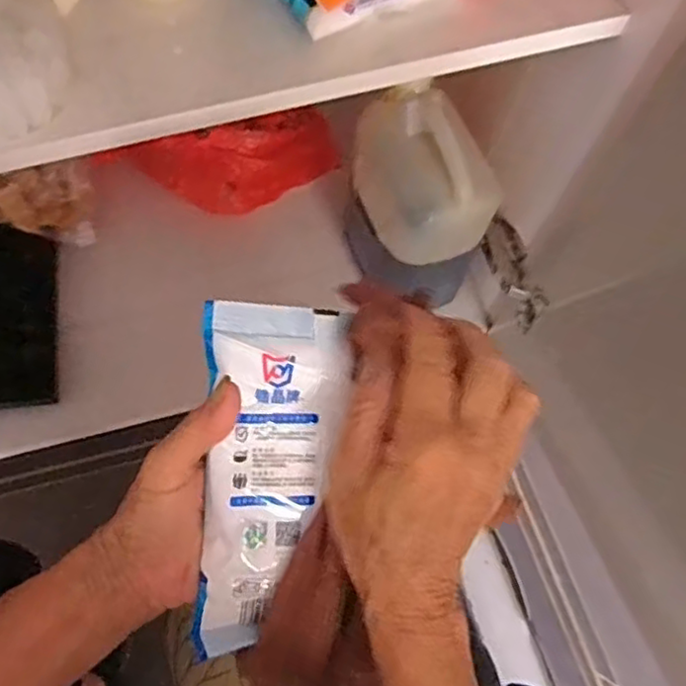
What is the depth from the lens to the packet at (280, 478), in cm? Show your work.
Edge pixels: (249, 301), (238, 653)
Physical size across the line of sight ≈ 16.9 cm
Size in the image = √((249 - 238)² + (653 - 301)²) = 352 px
Focal length ≈ 680 px
Depth = focal length × physical size / size in the image = 680 × 16.9 / 352 = 32.6 cm
